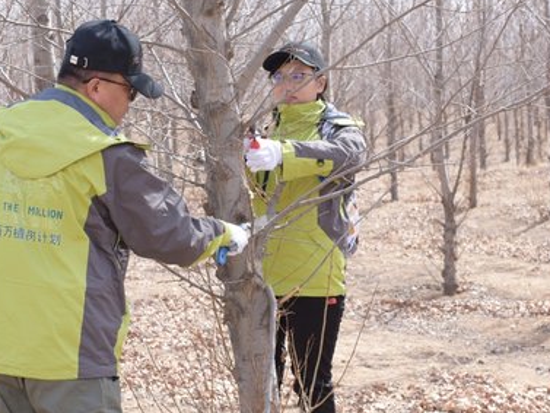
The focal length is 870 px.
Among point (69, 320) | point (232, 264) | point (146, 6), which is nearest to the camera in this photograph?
point (69, 320)

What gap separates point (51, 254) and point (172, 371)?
3.98 m

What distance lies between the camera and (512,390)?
5.92 meters

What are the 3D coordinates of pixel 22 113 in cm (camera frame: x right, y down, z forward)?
(-65, -24, 225)

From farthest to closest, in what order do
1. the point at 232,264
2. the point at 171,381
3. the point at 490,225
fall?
1. the point at 490,225
2. the point at 171,381
3. the point at 232,264

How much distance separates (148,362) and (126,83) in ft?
13.6

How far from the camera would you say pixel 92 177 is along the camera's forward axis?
2.19 metres

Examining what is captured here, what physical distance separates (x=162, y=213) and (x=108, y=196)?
144mm

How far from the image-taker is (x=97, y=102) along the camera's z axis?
93.4 inches

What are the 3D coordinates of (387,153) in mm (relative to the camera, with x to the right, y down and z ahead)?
(332, -155, 2571)

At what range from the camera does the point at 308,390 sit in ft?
10.9

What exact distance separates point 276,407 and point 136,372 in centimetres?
335

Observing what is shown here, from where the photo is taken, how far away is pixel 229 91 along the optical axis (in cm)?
264

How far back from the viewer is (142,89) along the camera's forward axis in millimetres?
2321

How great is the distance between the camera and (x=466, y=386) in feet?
19.5

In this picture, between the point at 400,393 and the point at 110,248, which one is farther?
the point at 400,393

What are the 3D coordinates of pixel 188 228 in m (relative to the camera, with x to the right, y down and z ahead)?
(-0.23, 0.06, 2.28)

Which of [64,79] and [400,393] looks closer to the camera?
[64,79]

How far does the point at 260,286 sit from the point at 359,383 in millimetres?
3566

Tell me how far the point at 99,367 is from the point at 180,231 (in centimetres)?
41

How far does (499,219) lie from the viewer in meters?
16.1

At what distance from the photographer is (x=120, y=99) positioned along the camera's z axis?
2.40 meters

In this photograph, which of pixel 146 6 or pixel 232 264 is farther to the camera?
pixel 146 6
